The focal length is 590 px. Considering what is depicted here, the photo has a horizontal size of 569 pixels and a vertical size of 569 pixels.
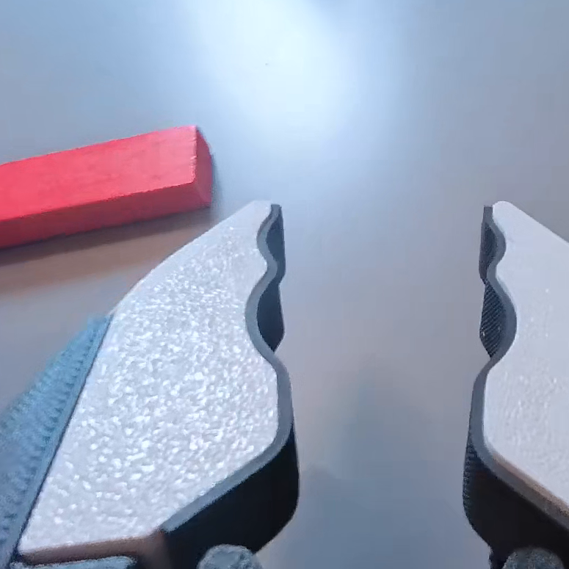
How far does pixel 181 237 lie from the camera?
21.3cm

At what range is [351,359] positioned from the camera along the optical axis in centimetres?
17.2

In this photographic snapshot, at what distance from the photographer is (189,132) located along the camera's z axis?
217mm

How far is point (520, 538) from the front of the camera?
2.71 inches

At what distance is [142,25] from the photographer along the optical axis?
284 mm

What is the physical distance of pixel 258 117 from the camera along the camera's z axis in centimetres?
23.3

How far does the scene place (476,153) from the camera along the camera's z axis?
194mm

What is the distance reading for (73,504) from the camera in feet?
0.237

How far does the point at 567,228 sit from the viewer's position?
171 millimetres
